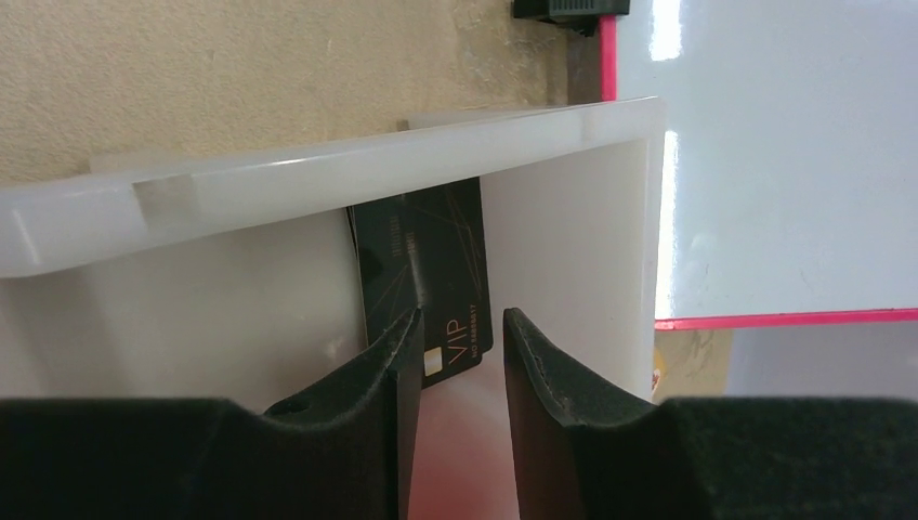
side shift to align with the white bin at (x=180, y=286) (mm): left by 81
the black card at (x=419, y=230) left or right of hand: left
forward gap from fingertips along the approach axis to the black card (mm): 39
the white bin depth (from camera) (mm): 135
